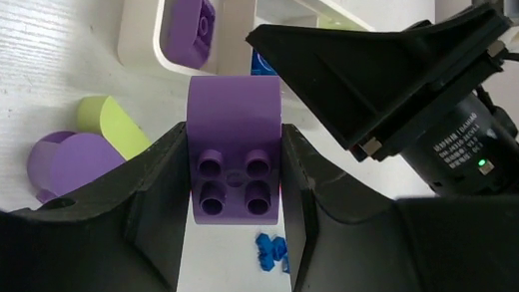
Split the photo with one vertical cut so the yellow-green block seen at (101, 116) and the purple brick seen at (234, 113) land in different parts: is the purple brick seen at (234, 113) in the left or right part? right
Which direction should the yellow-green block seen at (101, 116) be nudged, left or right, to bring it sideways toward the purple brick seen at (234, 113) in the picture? right
